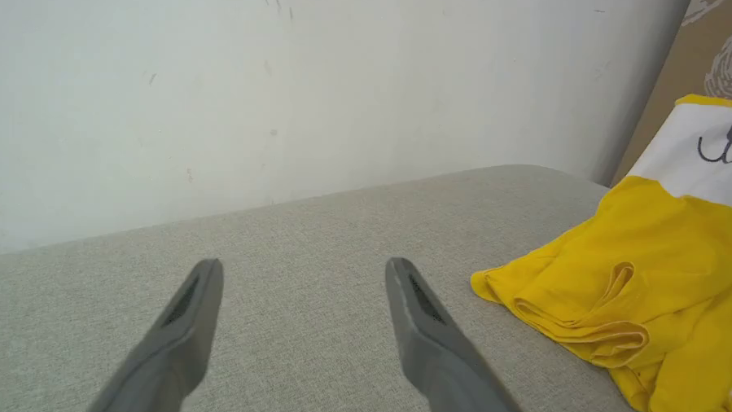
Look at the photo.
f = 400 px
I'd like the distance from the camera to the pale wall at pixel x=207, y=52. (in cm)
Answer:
roughly 47.8 cm
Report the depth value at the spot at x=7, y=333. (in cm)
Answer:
roughly 23.7 cm
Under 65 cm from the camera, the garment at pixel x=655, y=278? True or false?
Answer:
true
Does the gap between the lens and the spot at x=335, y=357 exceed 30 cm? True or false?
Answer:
false
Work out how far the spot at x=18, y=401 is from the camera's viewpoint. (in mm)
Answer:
roughly 192 mm
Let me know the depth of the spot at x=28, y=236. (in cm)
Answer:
roughly 44.9 cm
